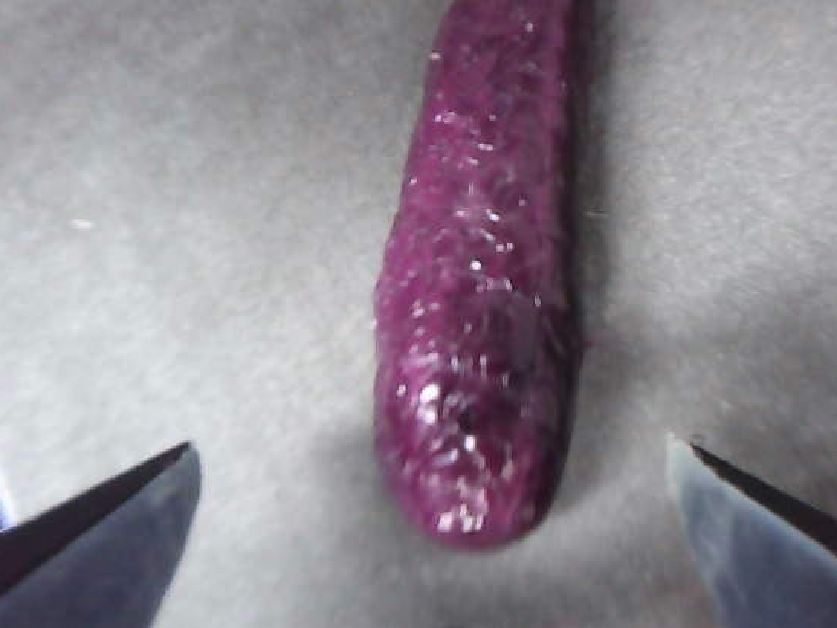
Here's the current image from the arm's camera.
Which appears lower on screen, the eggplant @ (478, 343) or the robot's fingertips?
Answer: The robot's fingertips are lower in the photo.
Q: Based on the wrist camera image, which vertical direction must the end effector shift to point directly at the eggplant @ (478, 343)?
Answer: To be aimed dead at the eggplant, I should move in my camera view up.
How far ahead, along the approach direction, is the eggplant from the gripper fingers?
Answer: Along the gripper's pointing direction, the eggplant lies ahead of the fingertips by 0.7 cm.
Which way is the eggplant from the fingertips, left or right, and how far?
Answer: The arm's lateral step to align the jaws with the eggplant is 0.7 cm to the right.
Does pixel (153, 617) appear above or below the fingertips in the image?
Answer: In the image, pixel (153, 617) is below the fingertips.
